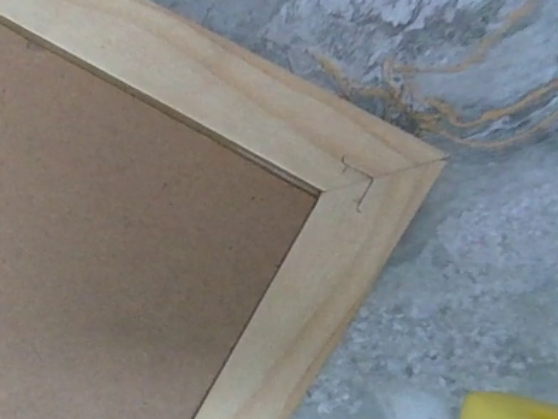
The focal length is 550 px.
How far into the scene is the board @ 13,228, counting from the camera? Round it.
Looks like 11 cm.
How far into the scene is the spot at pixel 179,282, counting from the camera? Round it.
Looks like 11 cm.
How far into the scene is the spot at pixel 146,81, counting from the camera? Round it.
Looks like 11 cm.
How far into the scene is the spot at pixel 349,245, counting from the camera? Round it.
Looks like 11 cm.
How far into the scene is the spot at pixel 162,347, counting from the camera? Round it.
Looks like 11 cm.
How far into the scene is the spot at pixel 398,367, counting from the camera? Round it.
Looks like 11 cm.
